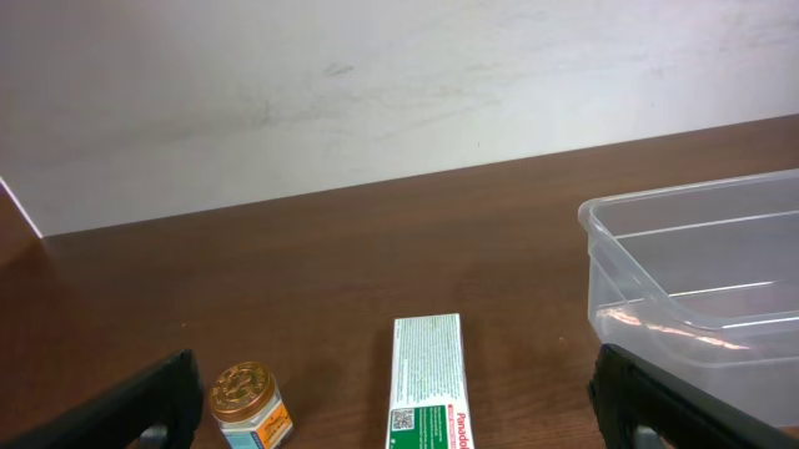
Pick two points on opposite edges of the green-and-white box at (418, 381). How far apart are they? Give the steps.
Real size ≈ 4.9 cm
Edges: (391, 381), (466, 381)
Apparent size = 466 − 391 = 75 px
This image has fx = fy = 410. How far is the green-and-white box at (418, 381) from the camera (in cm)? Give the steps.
Distance = focal length × real size ÷ apparent size = 410 × 4.9 ÷ 75 = 26.8 cm
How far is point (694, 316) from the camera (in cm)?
19.7
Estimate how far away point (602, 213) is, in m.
0.289
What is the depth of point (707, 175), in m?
0.501
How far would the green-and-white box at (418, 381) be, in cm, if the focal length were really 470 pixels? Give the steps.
Distance = focal length × real size ÷ apparent size = 470 × 4.9 ÷ 75 = 30.7 cm
